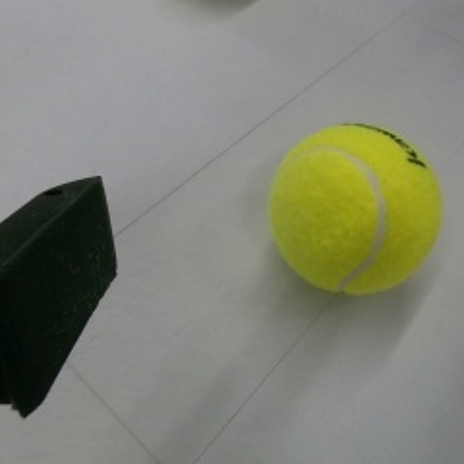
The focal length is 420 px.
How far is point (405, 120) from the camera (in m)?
0.246
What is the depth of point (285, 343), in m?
0.171
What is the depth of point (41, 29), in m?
0.264
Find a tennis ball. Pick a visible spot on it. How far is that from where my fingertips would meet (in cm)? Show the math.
Where the fingertips would meet: pixel (296, 214), depth ≈ 10.8 cm
Tennis ball: pixel (356, 190), depth ≈ 13.7 cm
Forward = object depth − fingertip depth = 13.7 − 10.8 = 2.9 cm
Right of the fingertips ≈ 2.1 cm
Down from the fingertips ≈ -0.9 cm
Total distance = √(forward² + right² + down²) = √(2.9² + 2.1² + (-0.9)²) = 3.7 cm
